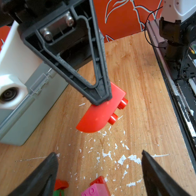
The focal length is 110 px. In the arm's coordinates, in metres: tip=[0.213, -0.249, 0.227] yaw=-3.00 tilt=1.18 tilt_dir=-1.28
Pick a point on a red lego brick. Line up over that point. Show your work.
Red lego brick: pixel (99, 115)
Spot straight below the gripper: (130, 177)
Error right in the picture ≈ 0.010 m (measured parallel to the ground, though from here the point appears left of the landing spot)
Error up in the picture ≈ 0.027 m
Picture right, in the arm's axes = (cos(yaw), sin(yaw)) = (cos(-3.00), sin(-3.00)) = (-0.990, -0.141)
Picture up, in the arm's axes = (-sin(yaw), cos(yaw)) = (0.141, -0.990)
Move = error right × picture right + error up × picture up = 0.010 × (-0.990, -0.141) + 0.027 × (0.141, -0.990) = (-0.006, -0.028) m
Goal = tip + move = (0.213, -0.249) + (-0.006, -0.028) = (0.207, -0.277) m
Length of the move = √((-0.006)² + (-0.028)²) = 0.029 m
Lined up already (within 0.02 m)? 0.029 ≥ 0.02, so no
